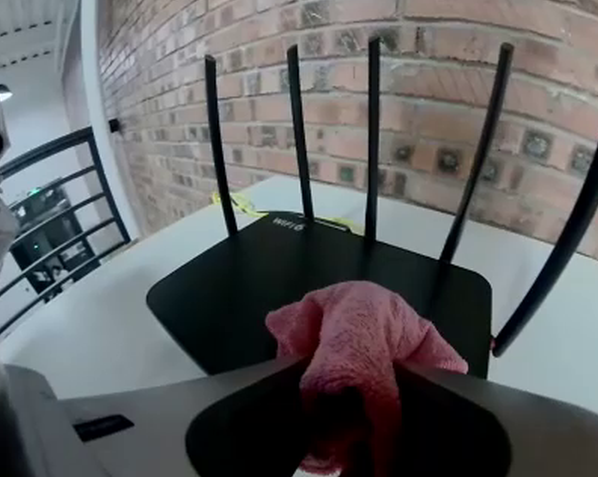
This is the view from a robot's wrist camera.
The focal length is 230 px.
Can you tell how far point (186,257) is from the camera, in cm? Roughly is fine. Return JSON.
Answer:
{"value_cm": 31}
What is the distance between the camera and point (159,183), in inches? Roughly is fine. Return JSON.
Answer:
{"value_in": 45}
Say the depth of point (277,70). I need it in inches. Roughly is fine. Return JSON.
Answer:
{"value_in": 17}
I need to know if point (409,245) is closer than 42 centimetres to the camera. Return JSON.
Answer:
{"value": true}
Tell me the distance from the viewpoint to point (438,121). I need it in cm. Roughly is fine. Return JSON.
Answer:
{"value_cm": 29}
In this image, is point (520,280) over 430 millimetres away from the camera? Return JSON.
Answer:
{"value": false}
